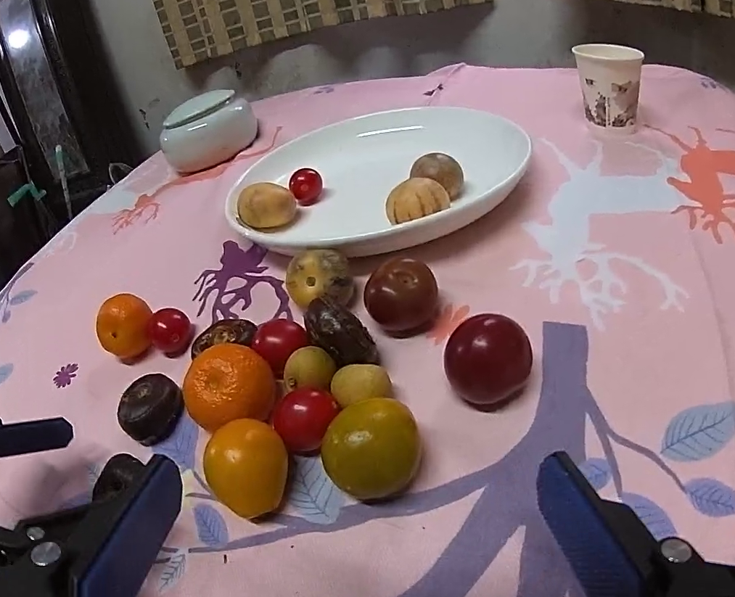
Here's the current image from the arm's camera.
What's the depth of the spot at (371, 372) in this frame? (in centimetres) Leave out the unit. 20.1
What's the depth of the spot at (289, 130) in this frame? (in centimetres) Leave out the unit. 55.1
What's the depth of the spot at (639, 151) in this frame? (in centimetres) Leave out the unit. 32.9
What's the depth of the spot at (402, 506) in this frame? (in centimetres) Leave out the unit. 16.7
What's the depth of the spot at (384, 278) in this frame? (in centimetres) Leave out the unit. 23.3
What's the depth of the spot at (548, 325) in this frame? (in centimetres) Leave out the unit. 21.9
